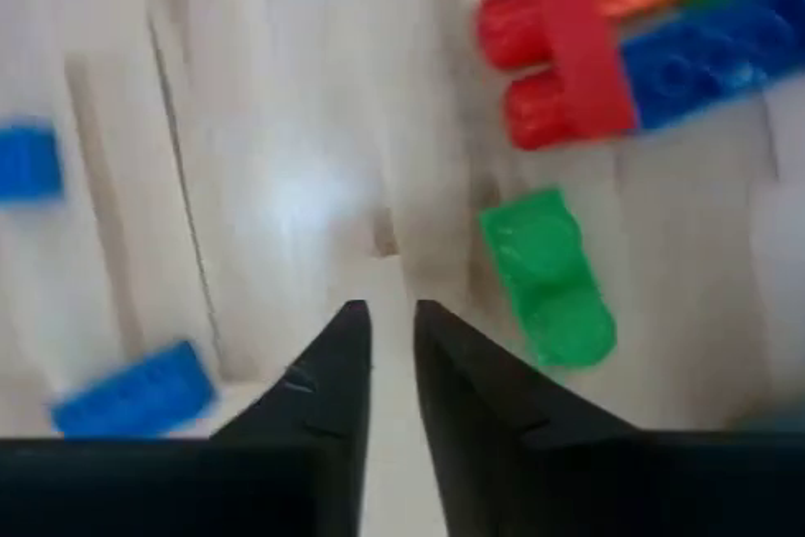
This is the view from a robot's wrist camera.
Drawing a vertical line through the blue block at (743,42), how many of the green block at (530,229) and the blue block at (743,42) lie strictly to its left in the picture: one or none?

One

If this image were projected onto a thin screen and watched from behind the screen, would the green block at (530,229) appear to the left or right of the blue block at (743,42)?

Right

